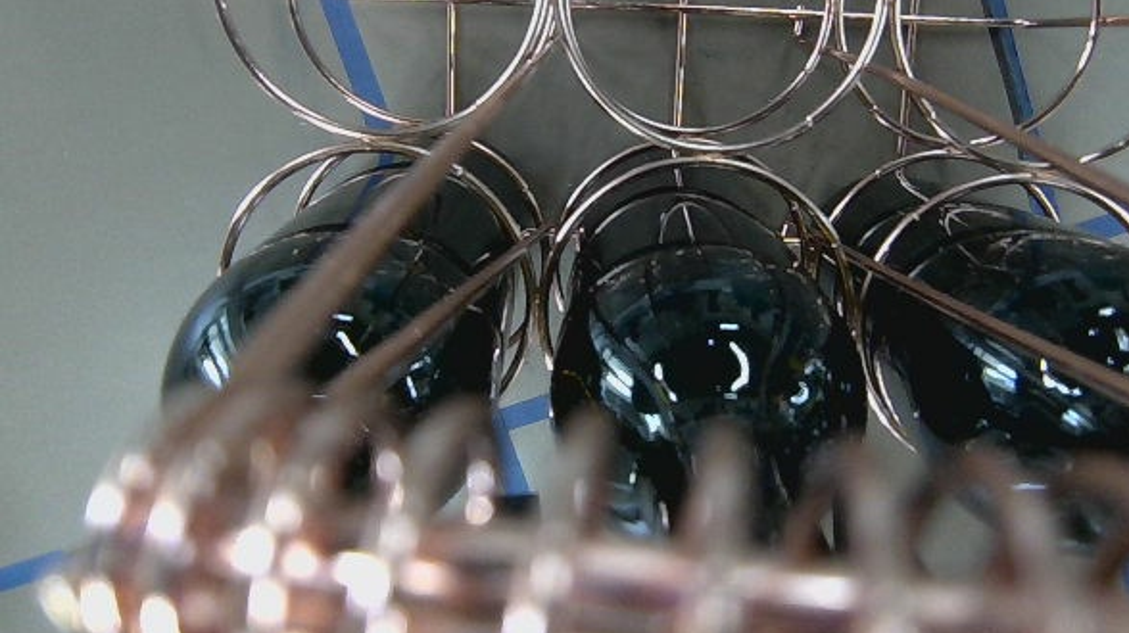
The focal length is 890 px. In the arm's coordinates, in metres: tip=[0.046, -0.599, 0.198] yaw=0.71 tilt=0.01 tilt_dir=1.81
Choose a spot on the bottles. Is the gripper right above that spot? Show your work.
Bottles: pixel (701, 350)
Going straight down, the gripper lands at: (682, 523)
Error right in the picture ~ 0.006 m
Error up in the picture ~ 0.027 m
Picture right, in the arm's axes = (cos(yaw), sin(yaw)) = (cos(0.71), sin(0.71)) = (0.758, 0.652)
Picture up, in the arm's axes = (-sin(yaw), cos(yaw)) = (-0.652, 0.758)
Move = error right * picture right + error up * picture up = 0.006 * (0.758, 0.652) + 0.027 * (-0.652, 0.758) = (-0.013, 0.024) m
Target = tip + move = (0.046, -0.599) + (-0.013, 0.024) = (0.033, -0.575) m
Length of the move = sqrt((-0.013)**2 + 0.024**2) = 0.027 m
Lined up (within 0.02 m)? 0.027 >= 0.02, so no
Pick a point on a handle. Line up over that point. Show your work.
Handle: pixel (578, 580)
Going straight down, the gripper lands at: (682, 523)
Error right in the picture ~ -0.017 m
Error up in the picture ~ 0.017 m (as if seen from straight overhead; perspective puts the point's pixel below the landing spot)
Picture right, in the arm's axes = (cos(yaw), sin(yaw)) = (cos(0.71), sin(0.71)) = (0.758, 0.652)
Picture up, in the arm's axes = (-sin(yaw), cos(yaw)) = (-0.652, 0.758)
Move = error right * picture right + error up * picture up = -0.017 * (0.758, 0.652) + 0.017 * (-0.652, 0.758) = (-0.024, 0.002) m
Target = tip + move = (0.046, -0.599) + (-0.024, 0.002) = (0.022, -0.597) m
Length of the move = sqrt((-0.024)**2 + 0.002**2) = 0.024 m
Lined up to begin with (within 0.02 m)? 0.024 >= 0.02, so no
